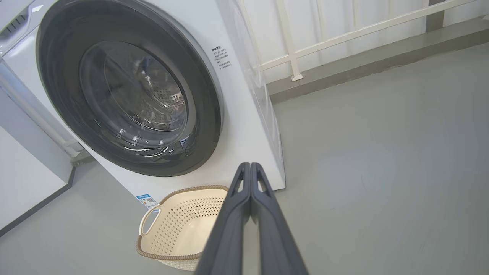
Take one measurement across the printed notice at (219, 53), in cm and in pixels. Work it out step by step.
Real span ≈ 4.5 cm
Endpoints: (217, 46), (225, 67)
Apparent span = sqrt((225 - 217)^2 + (67 - 46)^2) = 22 px
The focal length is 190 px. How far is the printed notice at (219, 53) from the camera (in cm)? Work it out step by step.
Depth = focal length * real span / apparent span = 190 * 4.5 / 22 = 38.9 cm
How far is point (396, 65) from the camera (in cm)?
100.9
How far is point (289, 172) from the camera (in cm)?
68.1
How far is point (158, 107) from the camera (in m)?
0.527
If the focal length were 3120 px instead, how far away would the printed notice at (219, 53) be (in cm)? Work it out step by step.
Depth = focal length * real span / apparent span = 3120 * 4.5 / 22 = 638.2 cm
